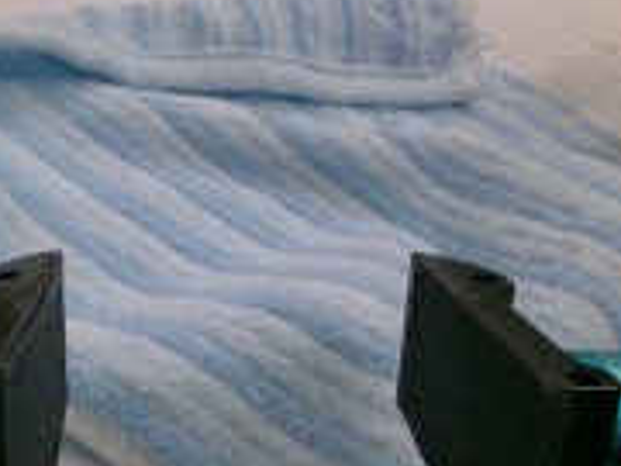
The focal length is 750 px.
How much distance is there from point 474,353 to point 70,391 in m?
0.088

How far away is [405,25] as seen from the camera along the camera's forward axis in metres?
0.270

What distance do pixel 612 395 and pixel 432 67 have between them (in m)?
0.213

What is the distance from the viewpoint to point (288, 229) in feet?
0.681

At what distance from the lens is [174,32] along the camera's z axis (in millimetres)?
240

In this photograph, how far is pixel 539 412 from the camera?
0.078m

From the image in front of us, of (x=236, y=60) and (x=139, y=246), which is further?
(x=236, y=60)

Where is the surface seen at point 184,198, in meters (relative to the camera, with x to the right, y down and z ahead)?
(-0.035, -0.009, 0.204)

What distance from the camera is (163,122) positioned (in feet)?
0.711

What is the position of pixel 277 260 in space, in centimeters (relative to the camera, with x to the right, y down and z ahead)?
(-0.9, 0.7, 19.6)

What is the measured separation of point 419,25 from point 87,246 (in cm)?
14.8

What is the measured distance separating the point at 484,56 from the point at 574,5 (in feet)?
0.335

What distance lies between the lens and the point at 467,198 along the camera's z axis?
0.775 ft

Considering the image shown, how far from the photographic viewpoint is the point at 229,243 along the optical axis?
0.197 m

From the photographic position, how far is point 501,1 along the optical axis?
15.20 inches

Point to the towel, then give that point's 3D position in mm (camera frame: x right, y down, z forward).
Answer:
[243,208], at (-19, -7, 208)

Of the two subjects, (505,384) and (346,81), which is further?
(346,81)

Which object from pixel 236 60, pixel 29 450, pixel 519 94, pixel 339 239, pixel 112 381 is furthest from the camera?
pixel 519 94
